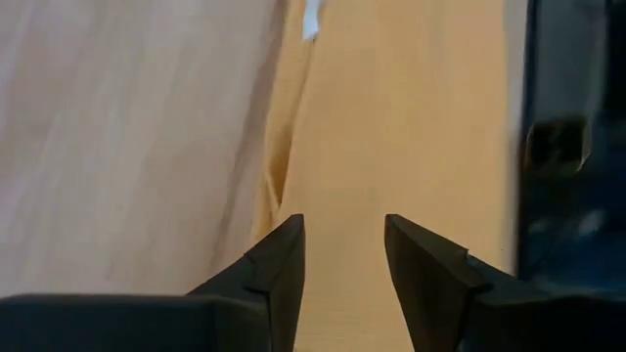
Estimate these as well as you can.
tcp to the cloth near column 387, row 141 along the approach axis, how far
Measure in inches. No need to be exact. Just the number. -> 5
